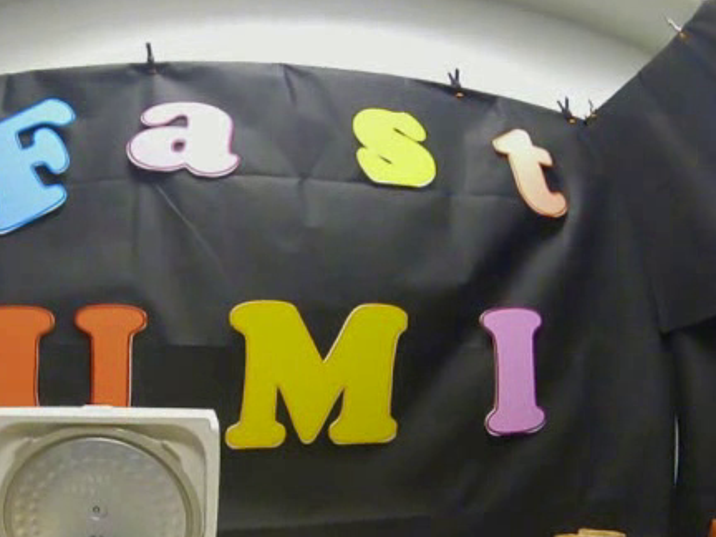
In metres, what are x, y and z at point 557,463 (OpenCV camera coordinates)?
(0.429, 0.381, 0.947)

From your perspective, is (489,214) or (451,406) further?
(489,214)

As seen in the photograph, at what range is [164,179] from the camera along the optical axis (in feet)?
3.091

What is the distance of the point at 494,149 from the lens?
1.190 m

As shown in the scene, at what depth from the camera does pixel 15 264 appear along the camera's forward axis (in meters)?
0.783

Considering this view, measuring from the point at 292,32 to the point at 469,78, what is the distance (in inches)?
20.37

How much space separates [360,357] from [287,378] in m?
0.138

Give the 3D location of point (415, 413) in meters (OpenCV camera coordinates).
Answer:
(0.111, 0.278, 0.913)

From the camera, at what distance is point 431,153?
1.162 meters

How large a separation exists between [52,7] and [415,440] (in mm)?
1865

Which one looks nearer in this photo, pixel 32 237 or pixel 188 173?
pixel 32 237

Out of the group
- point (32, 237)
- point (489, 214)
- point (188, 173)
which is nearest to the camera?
point (32, 237)

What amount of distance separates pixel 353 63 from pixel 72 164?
2.686 feet

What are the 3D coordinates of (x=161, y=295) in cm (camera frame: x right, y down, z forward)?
(-32.6, 4.8, 84.3)

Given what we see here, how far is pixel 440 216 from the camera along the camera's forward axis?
3.543 feet

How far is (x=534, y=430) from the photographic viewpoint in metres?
0.961

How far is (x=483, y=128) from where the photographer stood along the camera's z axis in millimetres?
1219

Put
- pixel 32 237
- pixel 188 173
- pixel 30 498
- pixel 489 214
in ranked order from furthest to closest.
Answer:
1. pixel 489 214
2. pixel 188 173
3. pixel 32 237
4. pixel 30 498

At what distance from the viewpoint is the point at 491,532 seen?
0.857 m

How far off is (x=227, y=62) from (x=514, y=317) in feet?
2.785

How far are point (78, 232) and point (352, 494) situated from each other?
2.324 ft

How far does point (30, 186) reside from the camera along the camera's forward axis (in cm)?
85.2

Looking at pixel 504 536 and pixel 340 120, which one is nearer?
pixel 504 536
